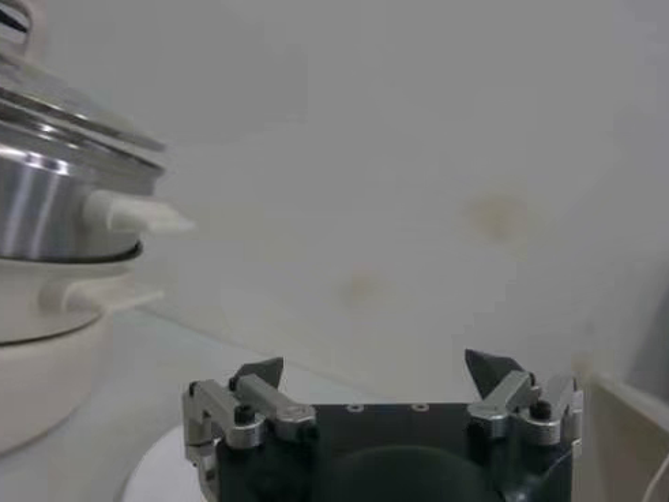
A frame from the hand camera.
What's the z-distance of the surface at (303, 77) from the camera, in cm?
about 64.3 centimetres
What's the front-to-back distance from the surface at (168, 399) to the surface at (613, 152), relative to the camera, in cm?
about 18.9 centimetres
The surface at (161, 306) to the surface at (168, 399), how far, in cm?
about 22.4 centimetres
